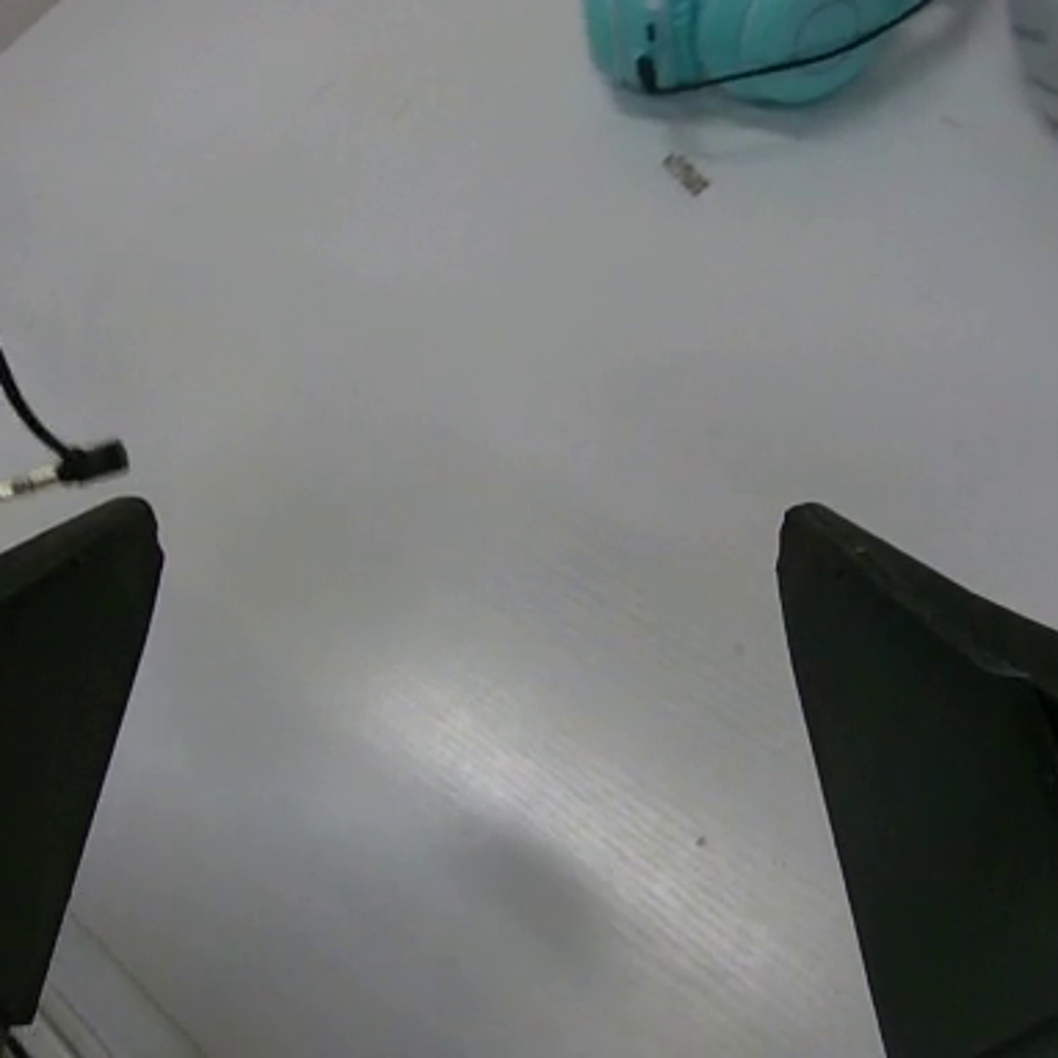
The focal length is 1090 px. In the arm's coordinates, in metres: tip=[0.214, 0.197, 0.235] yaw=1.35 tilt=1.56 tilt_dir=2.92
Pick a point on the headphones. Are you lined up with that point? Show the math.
Headphones: pixel (777, 20)
Where the gripper would land if lowered straight down: (728, 913)
Offset right in the picture ≈ 0.073 m
Offset up in the picture ≈ 0.325 m
Picture right, in the arm's axes = (cos(yaw), sin(yaw)) = (cos(1.35), sin(1.35)) = (0.219, 0.976)
Picture up, in the arm's axes = (-sin(yaw), cos(yaw)) = (-0.976, 0.219)
Move = offset right · picture right + offset up · picture up = 0.073 · (0.219, 0.976) + 0.325 · (-0.976, 0.219) = (-0.301, 0.142) m
Target = tip + move = (0.214, 0.197) + (-0.301, 0.142) = (-0.087, 0.339) m
Length of the move = √((-0.301)² + 0.142²) = 0.333 m
Lined up (within 0.02 m)? 0.333 ≥ 0.02, so no
